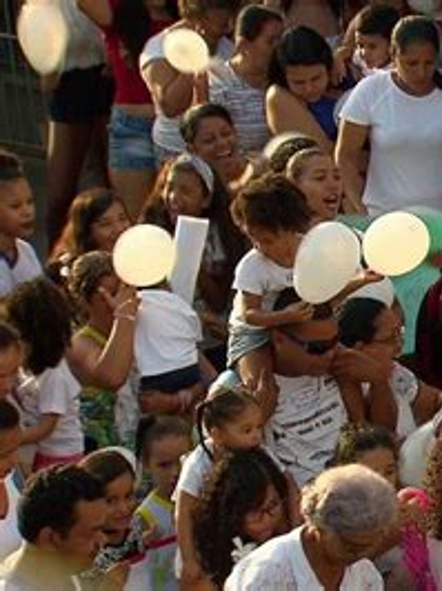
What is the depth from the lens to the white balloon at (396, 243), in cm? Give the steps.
Edge pixels: (362, 243), (430, 243)
Real size across the line of sight ≈ 20.1 cm
Size in the image = 430 − 362 = 68 px
Focal length ≈ 4300 px
Distance = focal length × real size ÷ size in the image = 4300 × 20.1 ÷ 68 = 1271.0 cm
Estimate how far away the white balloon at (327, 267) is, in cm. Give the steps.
Edge pixels: (326, 221), (326, 302)
Real size across the line of sight ≈ 22.6 cm
Size in the image = 302 − 221 = 81 px
Distance = focal length × real size ÷ size in the image = 4300 × 22.6 ÷ 81 = 1199.8 cm
